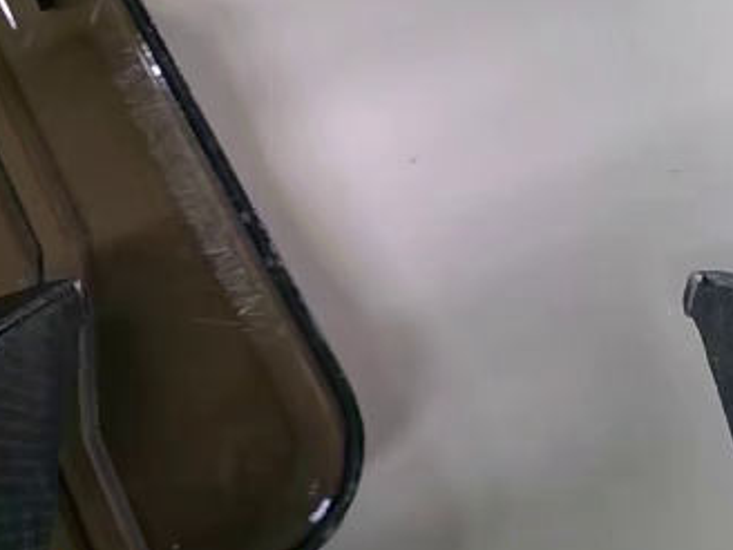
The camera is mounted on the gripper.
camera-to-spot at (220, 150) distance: 10.5 cm
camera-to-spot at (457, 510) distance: 10.2 cm
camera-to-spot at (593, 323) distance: 11.0 cm
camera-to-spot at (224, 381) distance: 10.1 cm
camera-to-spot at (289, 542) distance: 9.6 cm
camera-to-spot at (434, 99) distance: 11.9 cm
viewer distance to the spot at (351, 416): 10.2 cm
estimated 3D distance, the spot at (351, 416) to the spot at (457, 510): 1.6 cm
